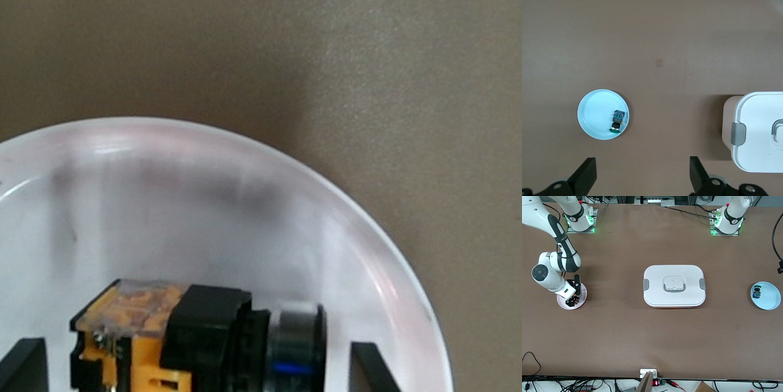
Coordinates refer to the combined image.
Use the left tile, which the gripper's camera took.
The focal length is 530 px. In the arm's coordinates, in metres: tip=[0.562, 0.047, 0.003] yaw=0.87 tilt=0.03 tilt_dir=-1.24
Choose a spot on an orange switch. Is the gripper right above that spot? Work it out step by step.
Orange switch: pixel (196, 367)
Where the gripper would land: (203, 355)
Error right in the image ~ 0.000 m
Error up in the image ~ 0.011 m (as if seen from straight overhead; perspective puts the point's pixel below the landing spot)
Image right, in the arm's axes = (cos(yaw), sin(yaw)) = (cos(0.87), sin(0.87)) = (0.645, 0.764)
Image up, in the arm's axes = (-sin(yaw), cos(yaw)) = (-0.764, 0.645)
Move = error right * image right + error up * image up = 0.000 * (0.645, 0.764) + 0.011 * (-0.764, 0.645) = (-0.008, 0.007) m
New position = tip + move = (0.562, 0.047) + (-0.008, 0.007) = (0.554, 0.054) m
Distance to move = sqrt((-0.008)**2 + 0.007**2) = 0.011 m
Lined up (within 0.02 m)? 0.011 < 0.02, so yes
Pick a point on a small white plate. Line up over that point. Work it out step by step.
Small white plate: pixel (140, 202)
Where the gripper would land: (203, 355)
Error right in the image ~ -0.019 m
Error up in the image ~ 0.048 m
Image right, in the arm's axes = (cos(yaw), sin(yaw)) = (cos(0.87), sin(0.87)) = (0.645, 0.764)
Image up, in the arm's axes = (-sin(yaw), cos(yaw)) = (-0.764, 0.645)
Move = error right * image right + error up * image up = -0.019 * (0.645, 0.764) + 0.048 * (-0.764, 0.645) = (-0.049, 0.016) m
New position = tip + move = (0.562, 0.047) + (-0.049, 0.016) = (0.513, 0.063) m
Distance to move = sqrt((-0.049)**2 + 0.016**2) = 0.052 m
Lined up before moving (within 0.02 m)? 0.052 >= 0.02, so no
